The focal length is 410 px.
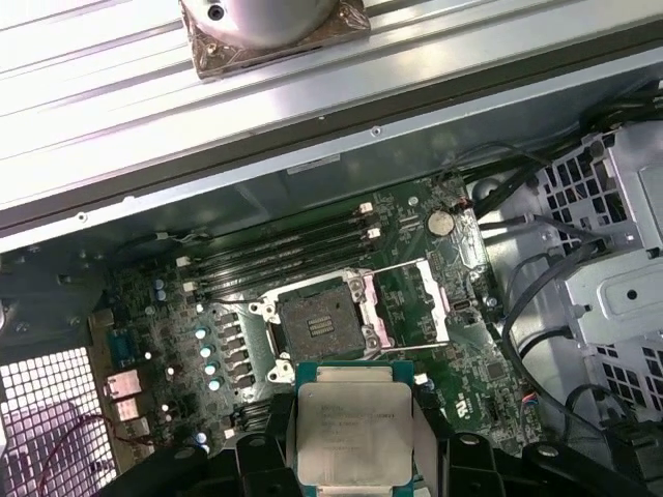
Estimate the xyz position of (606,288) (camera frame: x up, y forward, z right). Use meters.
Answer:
(-0.021, 0.242, 0.165)

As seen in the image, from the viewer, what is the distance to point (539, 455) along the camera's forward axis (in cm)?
10.4

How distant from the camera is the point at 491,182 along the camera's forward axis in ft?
1.14

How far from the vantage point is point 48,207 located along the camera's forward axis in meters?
0.18

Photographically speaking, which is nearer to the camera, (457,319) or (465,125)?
(465,125)

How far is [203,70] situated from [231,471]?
0.34m

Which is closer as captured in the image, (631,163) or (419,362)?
(631,163)

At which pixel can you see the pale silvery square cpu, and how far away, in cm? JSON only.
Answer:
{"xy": [352, 425], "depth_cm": 15.3}

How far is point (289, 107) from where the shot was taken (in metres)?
0.36

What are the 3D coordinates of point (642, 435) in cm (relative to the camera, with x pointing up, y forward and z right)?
(-10.9, 24.4, 18.8)

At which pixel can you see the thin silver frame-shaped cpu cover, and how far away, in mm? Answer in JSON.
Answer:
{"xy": [415, 307], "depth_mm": 325}

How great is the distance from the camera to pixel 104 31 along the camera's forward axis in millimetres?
369

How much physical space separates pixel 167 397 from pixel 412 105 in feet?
0.92

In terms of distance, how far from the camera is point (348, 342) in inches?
12.60

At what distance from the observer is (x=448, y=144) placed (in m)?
0.25

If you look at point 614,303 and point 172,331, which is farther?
point 172,331

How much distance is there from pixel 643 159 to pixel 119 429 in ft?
1.30

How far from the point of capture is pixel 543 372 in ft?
1.09

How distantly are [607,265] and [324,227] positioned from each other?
0.19 metres
